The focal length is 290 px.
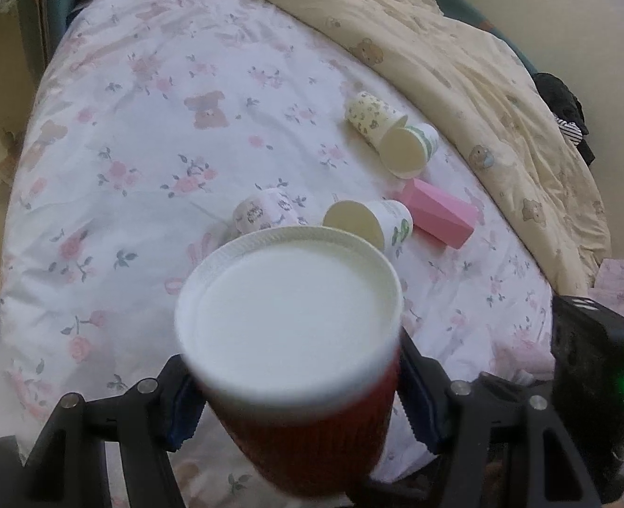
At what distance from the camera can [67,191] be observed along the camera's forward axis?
18.4cm

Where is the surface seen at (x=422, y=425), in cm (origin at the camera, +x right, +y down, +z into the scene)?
(3.2, 4.9, 6.8)

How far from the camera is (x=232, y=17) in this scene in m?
0.380

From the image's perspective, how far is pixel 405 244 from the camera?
341 millimetres

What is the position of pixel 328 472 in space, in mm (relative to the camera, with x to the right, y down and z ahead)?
(6, 74, 78)

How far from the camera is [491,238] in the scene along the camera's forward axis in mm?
413

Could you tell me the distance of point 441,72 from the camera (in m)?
0.467

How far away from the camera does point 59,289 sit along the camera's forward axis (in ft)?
0.530

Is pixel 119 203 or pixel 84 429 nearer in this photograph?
pixel 84 429

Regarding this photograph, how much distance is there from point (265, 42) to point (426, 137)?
0.311 meters

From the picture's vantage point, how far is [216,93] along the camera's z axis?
307 mm

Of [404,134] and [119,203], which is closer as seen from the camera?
[119,203]

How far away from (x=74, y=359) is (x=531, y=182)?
74.5 cm

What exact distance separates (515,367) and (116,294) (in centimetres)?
44.9

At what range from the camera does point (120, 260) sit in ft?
0.657

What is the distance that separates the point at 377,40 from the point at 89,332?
23.67 inches

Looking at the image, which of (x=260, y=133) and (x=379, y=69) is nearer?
(x=260, y=133)

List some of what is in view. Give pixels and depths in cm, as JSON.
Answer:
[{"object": "red ribbed paper cup", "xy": [316, 442], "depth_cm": 6.8}, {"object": "floral bed sheet", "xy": [137, 142], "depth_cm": 24.0}, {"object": "beige quilt", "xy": [466, 48], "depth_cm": 62.5}]
